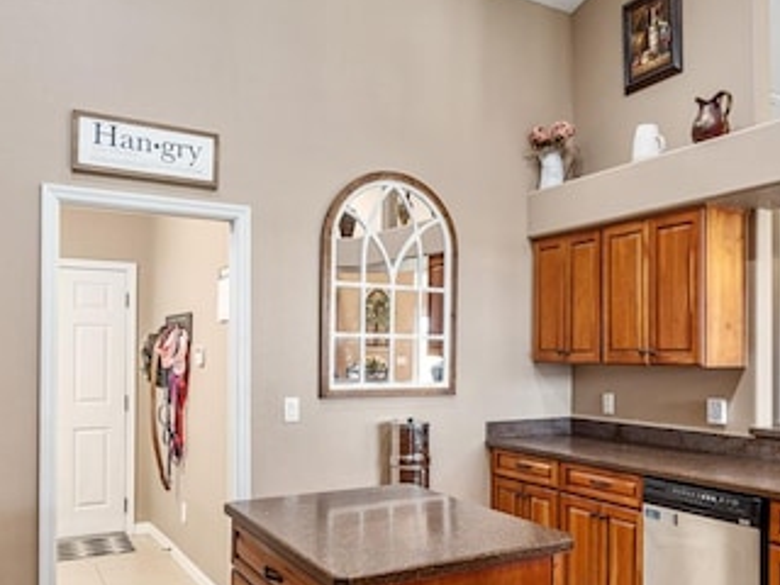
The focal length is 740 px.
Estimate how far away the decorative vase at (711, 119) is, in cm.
359.8
